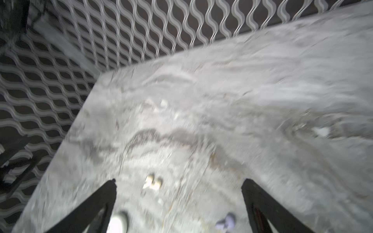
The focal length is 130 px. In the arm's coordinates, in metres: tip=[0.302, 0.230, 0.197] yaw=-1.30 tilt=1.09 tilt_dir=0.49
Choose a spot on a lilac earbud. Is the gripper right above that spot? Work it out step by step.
Lilac earbud: at (227, 222)
Spot straight below the gripper: (218, 197)
Gap right in the image ≈ 0.009 m
Gap up in the image ≈ -0.035 m
Image right, in the arm's axes = (cos(yaw), sin(yaw)) = (cos(-1.30), sin(-1.30)) = (0.267, -0.964)
Image up, in the arm's axes = (-sin(yaw), cos(yaw)) = (0.964, 0.267)
Move = gap right * image right + gap up * image up = 0.009 * (0.267, -0.964) + (-0.035) * (0.964, 0.267) = (-0.031, -0.018) m
New position = tip + move = (0.302, 0.230) + (-0.031, -0.018) = (0.271, 0.212) m
Length of the move = sqrt((-0.031)^2 + (-0.018)^2) = 0.036 m
Lined up (within 0.02 m)? 0.036 >= 0.02, so no
